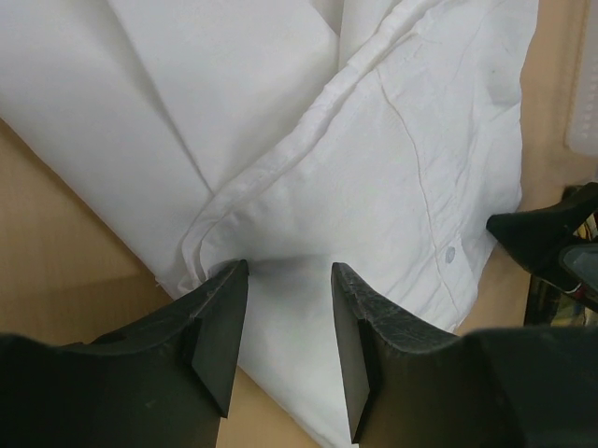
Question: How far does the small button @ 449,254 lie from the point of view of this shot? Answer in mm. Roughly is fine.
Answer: In camera coordinates, the small button @ 449,254 has a depth of 255 mm.

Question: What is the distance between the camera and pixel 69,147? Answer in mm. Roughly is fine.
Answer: From the look of it, pixel 69,147 is 105 mm from the camera.

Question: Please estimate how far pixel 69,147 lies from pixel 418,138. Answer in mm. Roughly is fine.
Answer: A string stretched from pixel 69,147 to pixel 418,138 would measure 163 mm.

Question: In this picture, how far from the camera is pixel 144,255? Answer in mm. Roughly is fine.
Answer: Pixel 144,255 sits 125 mm from the camera.

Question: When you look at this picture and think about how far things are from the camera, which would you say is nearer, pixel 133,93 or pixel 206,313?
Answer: Between pixel 133,93 and pixel 206,313, the one more in the foreground is pixel 206,313.

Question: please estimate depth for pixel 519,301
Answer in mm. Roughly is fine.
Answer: From the look of it, pixel 519,301 is 420 mm from the camera.

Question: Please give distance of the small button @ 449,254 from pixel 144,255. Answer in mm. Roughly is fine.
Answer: The real-world distance between the small button @ 449,254 and pixel 144,255 is approximately 205 mm.

